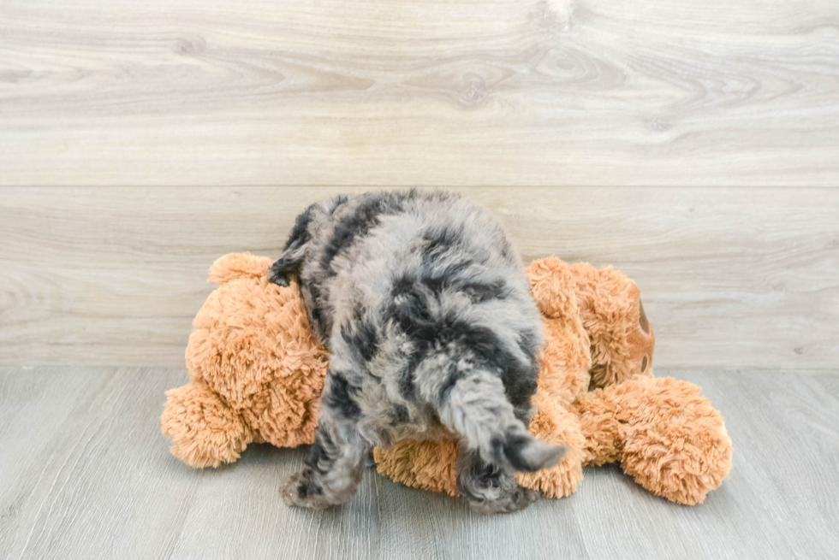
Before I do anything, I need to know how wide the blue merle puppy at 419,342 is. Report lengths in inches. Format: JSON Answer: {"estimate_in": 6.3}
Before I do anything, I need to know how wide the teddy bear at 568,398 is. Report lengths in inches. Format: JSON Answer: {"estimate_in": 8.5}
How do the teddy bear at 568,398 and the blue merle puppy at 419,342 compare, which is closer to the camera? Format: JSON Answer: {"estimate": "blue merle puppy"}
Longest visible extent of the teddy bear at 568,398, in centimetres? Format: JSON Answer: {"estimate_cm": 46.4}
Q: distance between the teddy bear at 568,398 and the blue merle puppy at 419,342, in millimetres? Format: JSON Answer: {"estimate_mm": 214}
